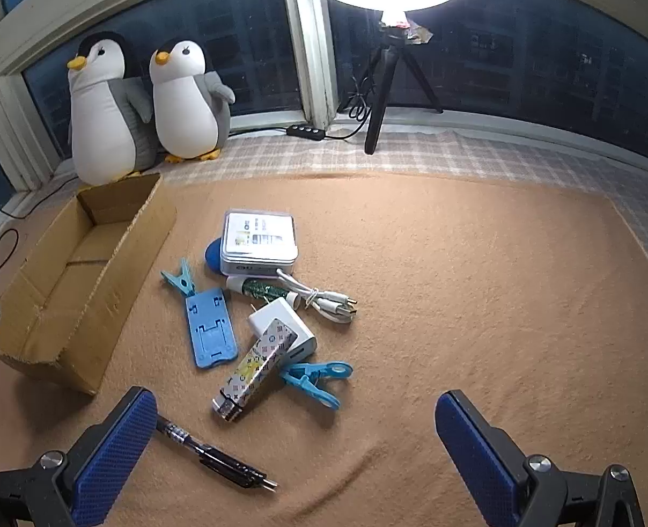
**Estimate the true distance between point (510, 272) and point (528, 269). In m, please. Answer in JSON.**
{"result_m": 0.023}

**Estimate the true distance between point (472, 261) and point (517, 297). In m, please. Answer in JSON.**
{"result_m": 0.057}

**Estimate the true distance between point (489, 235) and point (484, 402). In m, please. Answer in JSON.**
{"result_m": 0.188}

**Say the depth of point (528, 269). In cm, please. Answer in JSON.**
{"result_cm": 29.1}

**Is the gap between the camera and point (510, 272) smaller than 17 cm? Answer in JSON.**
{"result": false}

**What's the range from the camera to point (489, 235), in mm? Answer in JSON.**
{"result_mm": 328}

